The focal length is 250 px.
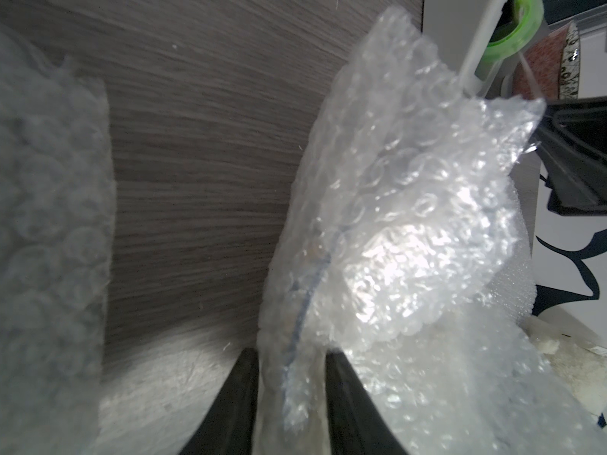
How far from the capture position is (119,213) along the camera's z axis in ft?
0.27

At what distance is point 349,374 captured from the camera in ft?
0.26

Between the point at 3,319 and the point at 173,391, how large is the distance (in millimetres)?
62

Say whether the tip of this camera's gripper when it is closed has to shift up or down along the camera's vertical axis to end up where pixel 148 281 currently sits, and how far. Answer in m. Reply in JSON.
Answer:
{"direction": "up", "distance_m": 0.029}

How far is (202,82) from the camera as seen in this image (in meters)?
0.10

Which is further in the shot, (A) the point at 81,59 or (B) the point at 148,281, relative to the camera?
(B) the point at 148,281

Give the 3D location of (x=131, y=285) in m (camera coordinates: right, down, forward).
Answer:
(-0.063, 0.020, 0.089)

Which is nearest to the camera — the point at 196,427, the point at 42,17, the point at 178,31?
the point at 42,17

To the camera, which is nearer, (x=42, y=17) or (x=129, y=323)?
(x=42, y=17)

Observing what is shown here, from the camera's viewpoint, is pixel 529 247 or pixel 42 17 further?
pixel 529 247

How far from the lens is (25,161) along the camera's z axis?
6.6cm

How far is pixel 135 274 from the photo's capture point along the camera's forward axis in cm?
8.9

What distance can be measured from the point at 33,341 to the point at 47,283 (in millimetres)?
17

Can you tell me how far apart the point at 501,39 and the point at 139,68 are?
9.55 inches

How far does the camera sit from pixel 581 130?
16.1cm

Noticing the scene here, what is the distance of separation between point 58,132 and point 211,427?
0.291 feet

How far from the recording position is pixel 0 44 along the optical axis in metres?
0.06

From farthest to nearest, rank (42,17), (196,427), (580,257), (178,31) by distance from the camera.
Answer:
(580,257) > (196,427) > (178,31) > (42,17)

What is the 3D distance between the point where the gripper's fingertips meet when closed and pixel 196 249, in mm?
55

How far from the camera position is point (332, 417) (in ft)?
0.26

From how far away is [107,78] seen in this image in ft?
0.25

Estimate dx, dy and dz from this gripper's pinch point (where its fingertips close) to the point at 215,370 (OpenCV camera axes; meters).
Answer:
(-0.033, 0.013, 0.019)

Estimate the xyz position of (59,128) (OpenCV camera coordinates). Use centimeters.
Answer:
(-7.4, -2.8, 7.0)

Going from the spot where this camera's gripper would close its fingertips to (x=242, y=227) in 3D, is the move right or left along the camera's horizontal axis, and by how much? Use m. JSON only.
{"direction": "left", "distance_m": 0.021}

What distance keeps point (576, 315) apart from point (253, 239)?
0.71 metres

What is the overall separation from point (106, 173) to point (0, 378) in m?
0.06

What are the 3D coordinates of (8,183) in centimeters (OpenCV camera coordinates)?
(-8.3, -1.1, 6.4)
